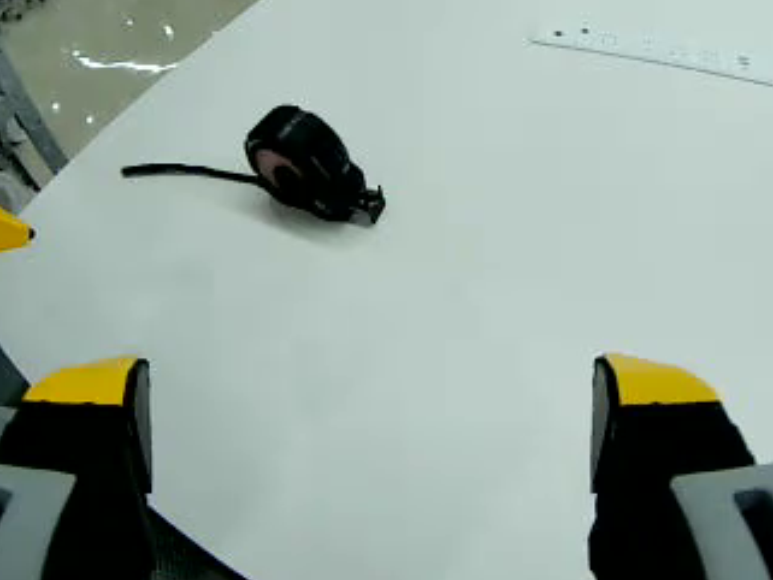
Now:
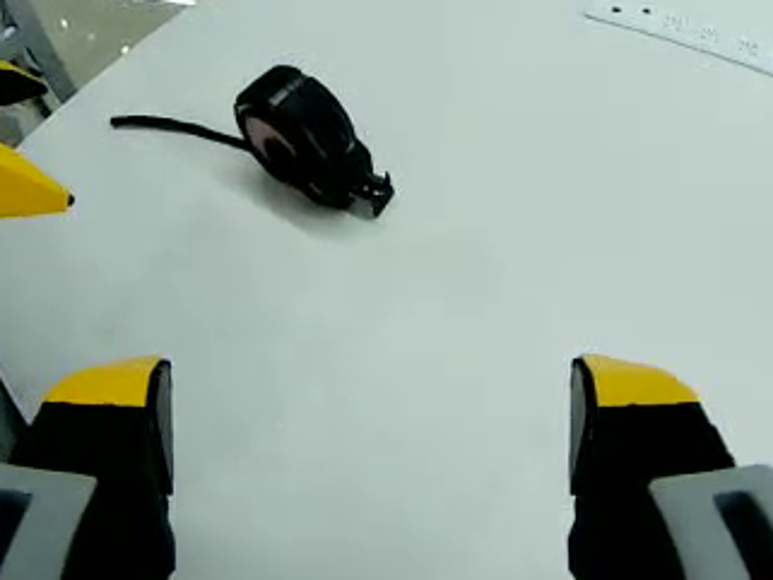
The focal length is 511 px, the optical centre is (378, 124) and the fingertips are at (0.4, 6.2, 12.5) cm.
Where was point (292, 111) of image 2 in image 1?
[297, 141]
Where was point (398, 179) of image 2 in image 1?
[388, 193]
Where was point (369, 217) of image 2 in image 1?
[368, 226]
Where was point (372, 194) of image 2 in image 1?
[368, 205]
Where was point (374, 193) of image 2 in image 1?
[369, 205]
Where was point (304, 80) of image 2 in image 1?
[304, 115]
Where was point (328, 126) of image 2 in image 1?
[328, 151]
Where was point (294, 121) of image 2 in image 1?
[300, 149]
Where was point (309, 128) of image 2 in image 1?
[313, 154]
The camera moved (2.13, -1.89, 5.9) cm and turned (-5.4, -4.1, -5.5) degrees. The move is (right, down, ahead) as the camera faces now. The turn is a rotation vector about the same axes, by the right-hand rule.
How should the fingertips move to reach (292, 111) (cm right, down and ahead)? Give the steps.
In image 1: (297, 141)
Lens distortion: small
Without the rotation = (297, 141) rotated by (5.4, 4.1, 5.5) degrees = (335, 87)
Shift in x = 335 - 292 = 43 px
Pixels from centre = 335 - 378 = -43 px
Depth = (focal length * move right - pixels from centre * move ahead) / shift = (511 * 2.13 - (-43) * 5.9) / 43 = (1088.43 - (-253.7)) / 43 = 1342.13 / 43 = 31.2 cm
Right of the camera = (x - centre x) * depth / focal length = (292 - 378) * 31.2 / 511 = -5.3 cm
Down from the camera = (y - centre y) * depth / focal length = (111 - 124) * 31.2 / 511 = -0.8 cm
From the fingertips = (right, down, depth) - fingertips = (-5.3, -0.8, 31.2) - (0.4, 6.2, 12.5) = (-5.7, -7.0, 18.7) cm
Would the fingertips close on that exact spot? no
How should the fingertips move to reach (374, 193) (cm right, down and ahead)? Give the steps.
In image 1: (369, 205)
Lens distortion: small
Without the rotation = (369, 205) rotated by (5.4, 4.1, 5.5) degrees = (400, 157)
Shift in y = 157 - 193 = -36 px
Pixels from centre = 157 - 124 = 33 px
Depth = (focal length * move down - pixels from centre * move ahead) / shift = (511 * (-1.89) - 33 * 5.9) / (-36) = (-965.79 - 194.7) / (-36) = -1160.49 / (-36) = 32.2 cm
Right of the camera = (x - centre x) * depth / focal length = (374 - 378) * 32.2 / 511 = -0.3 cm
Down from the camera = (y - centre y) * depth / focal length = (193 - 124) * 32.2 / 511 = 4.3 cm
From the fingertips = (right, down, depth) - fingertips = (-0.3, 4.3, 32.2) - (0.4, 6.2, 12.5) = (-0.7, -1.9, 19.7) cm
Would the fingertips close on that exact spot? no
